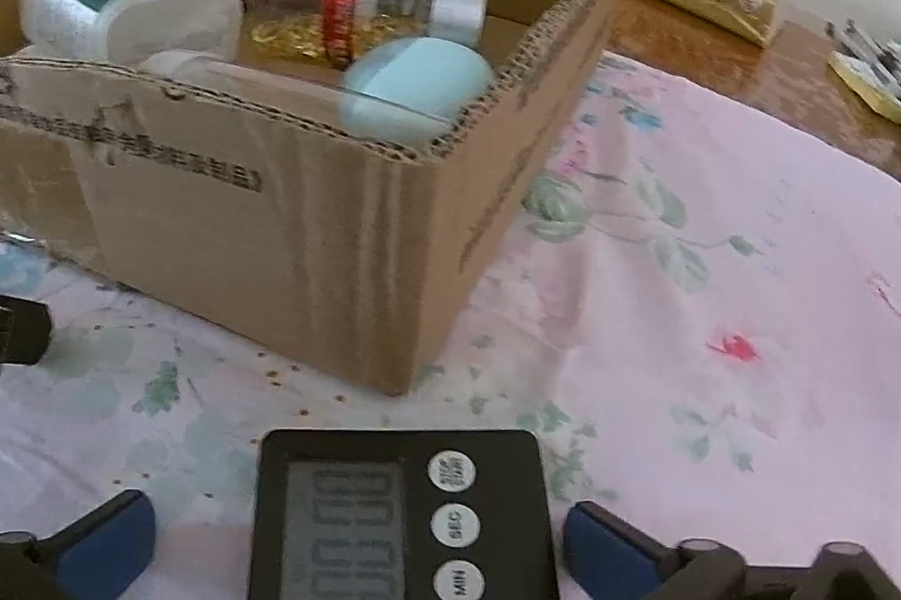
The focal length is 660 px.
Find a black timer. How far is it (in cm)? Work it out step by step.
Position in the image: (381, 531)
Endpoints: (253, 534), (550, 534)
Apparent size = 550 - 253 = 297 px
True size ~ 6.7 cm
Distance = focal length * true size / apparent size = 660 * 6.7 / 297 = 14.9 cm
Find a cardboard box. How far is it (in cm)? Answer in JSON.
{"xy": [341, 251], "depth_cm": 13.4}
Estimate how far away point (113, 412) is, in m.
0.170
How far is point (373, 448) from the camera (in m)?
0.156
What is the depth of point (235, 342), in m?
0.184
